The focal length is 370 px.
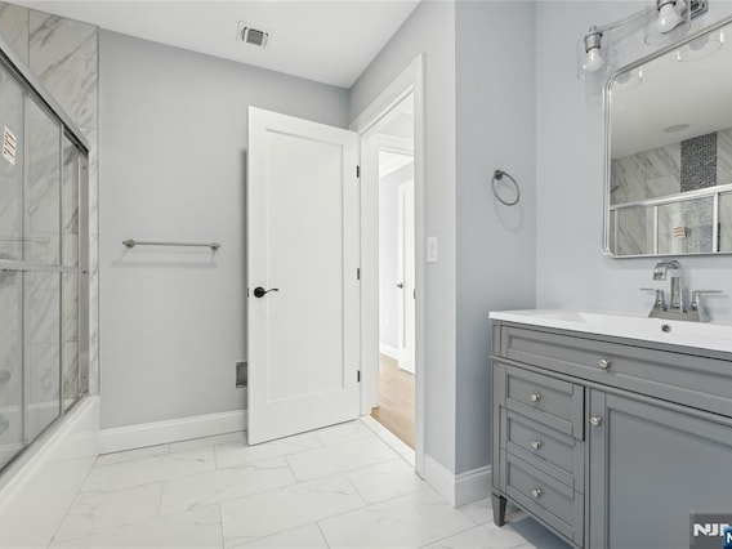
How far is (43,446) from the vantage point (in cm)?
145

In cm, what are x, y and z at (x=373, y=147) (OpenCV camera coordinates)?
(5, -96, 277)

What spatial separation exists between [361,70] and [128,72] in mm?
1486

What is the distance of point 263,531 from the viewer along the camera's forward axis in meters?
1.48

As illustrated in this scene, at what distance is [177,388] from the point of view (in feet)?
7.65

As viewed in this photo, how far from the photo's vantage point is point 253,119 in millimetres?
2265

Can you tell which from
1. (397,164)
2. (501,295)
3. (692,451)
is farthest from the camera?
(397,164)

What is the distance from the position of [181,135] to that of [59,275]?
1.10 meters

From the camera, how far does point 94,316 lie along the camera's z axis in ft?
6.98

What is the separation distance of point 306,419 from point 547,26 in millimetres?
2626

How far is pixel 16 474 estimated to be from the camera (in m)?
1.24

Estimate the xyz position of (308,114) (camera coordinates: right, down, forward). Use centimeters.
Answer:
(-43, -120, 274)

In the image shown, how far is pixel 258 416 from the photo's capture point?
7.45 feet

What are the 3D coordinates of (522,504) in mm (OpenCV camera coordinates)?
(599, 882, 1422)

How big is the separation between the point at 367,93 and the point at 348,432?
2307 millimetres

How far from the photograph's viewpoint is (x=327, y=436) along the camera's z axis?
239 centimetres

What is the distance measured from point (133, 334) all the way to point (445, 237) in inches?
76.5

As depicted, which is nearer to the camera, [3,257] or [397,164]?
[3,257]

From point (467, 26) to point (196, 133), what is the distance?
1.73 meters

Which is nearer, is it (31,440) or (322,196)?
(31,440)

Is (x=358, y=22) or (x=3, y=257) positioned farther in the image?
(x=358, y=22)

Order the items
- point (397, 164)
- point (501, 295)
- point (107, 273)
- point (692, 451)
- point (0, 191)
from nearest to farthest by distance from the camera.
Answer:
point (692, 451) < point (0, 191) < point (501, 295) < point (107, 273) < point (397, 164)

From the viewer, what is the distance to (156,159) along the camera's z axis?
90.0 inches
